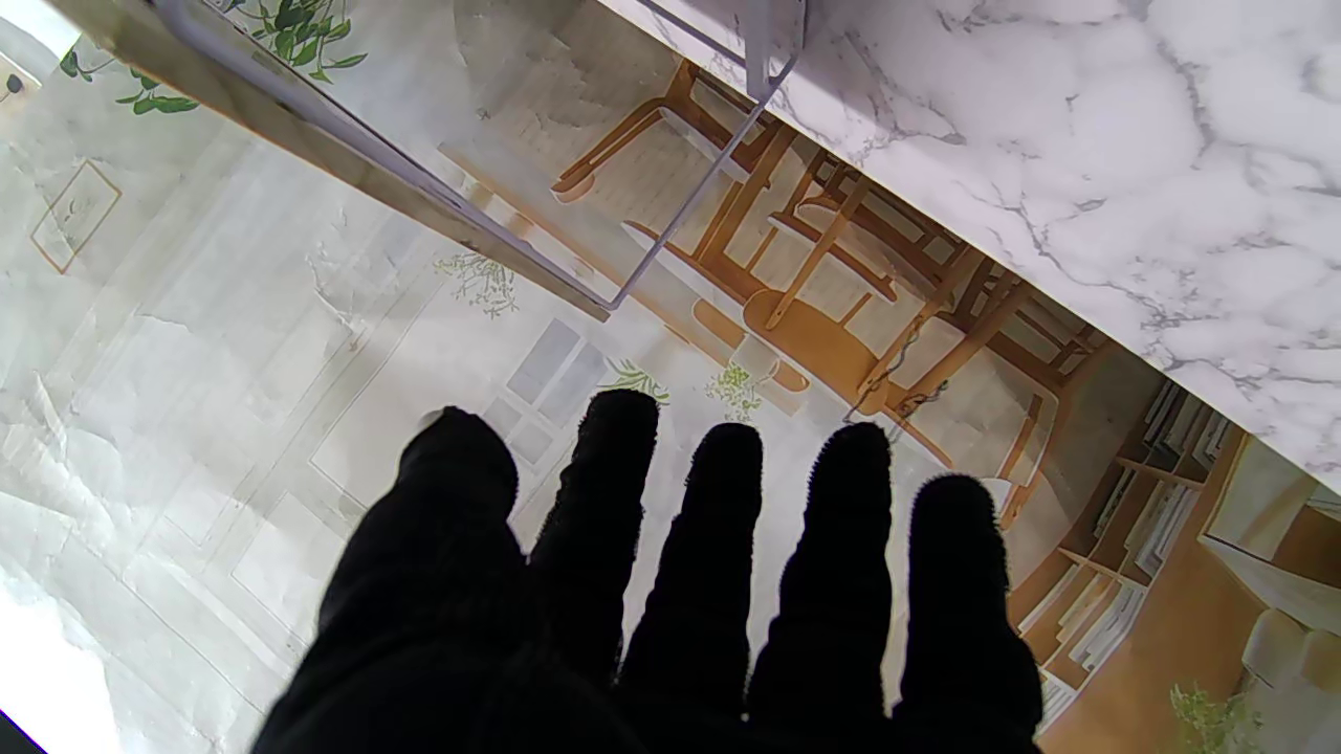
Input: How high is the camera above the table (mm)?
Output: 168 mm
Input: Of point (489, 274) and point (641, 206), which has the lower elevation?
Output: point (641, 206)
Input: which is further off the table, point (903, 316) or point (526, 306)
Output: point (526, 306)
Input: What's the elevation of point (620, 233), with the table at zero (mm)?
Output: 104 mm
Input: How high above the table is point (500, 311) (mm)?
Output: 250 mm
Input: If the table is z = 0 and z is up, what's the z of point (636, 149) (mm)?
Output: 21 mm
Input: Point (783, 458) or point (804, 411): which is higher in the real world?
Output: point (783, 458)
